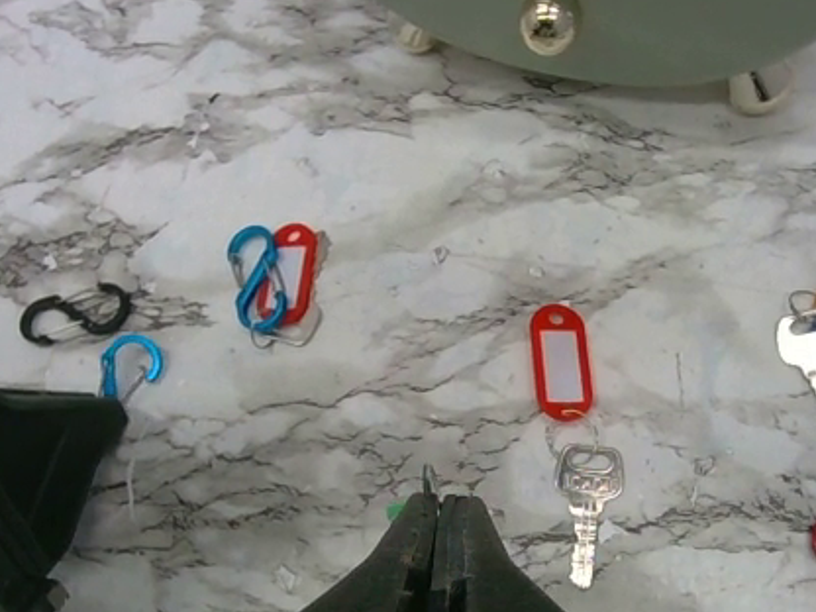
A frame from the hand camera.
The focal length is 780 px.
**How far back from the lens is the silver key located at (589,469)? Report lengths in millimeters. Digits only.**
288

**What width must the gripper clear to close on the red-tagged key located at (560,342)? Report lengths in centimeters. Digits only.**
2.1

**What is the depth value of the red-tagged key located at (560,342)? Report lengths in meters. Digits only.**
0.301

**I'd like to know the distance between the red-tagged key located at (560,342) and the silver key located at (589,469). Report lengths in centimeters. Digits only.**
5.1

